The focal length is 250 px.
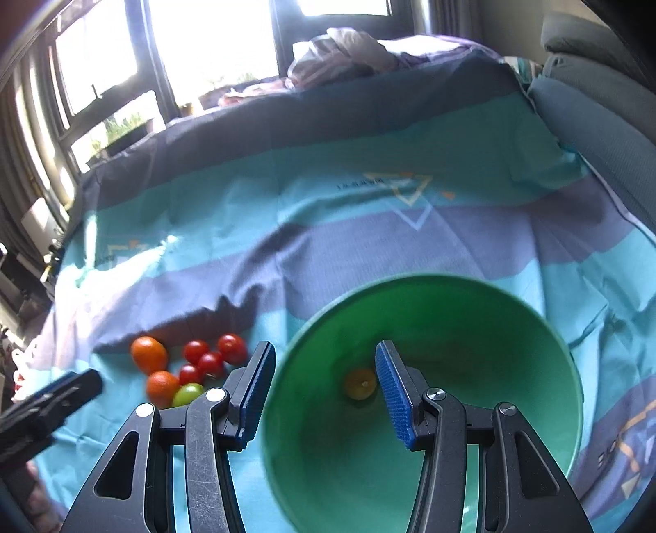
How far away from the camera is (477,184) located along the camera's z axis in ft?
1.338

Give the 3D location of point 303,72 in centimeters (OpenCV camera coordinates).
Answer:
(-5.4, -46.4, 41.8)

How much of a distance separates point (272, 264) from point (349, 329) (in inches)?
5.91

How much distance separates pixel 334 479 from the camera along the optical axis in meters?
0.144

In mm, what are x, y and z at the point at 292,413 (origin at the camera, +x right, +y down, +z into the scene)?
(-23, 87, 150)

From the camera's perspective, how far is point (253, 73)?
85.4 cm

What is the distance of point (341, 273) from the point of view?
0.297 m

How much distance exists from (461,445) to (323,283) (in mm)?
246

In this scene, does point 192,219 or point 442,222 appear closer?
point 442,222

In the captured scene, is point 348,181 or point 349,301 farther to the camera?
point 348,181

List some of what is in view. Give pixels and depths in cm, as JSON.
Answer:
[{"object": "green bowl", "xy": [533, 349], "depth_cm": 13.7}, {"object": "yellow fruit", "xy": [360, 384], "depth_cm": 18.5}]

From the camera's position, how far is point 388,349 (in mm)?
108

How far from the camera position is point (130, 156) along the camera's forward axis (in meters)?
0.418

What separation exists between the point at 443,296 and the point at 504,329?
2.34 inches

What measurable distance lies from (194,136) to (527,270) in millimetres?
652

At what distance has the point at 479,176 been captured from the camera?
41.2cm

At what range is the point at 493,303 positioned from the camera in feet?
0.530
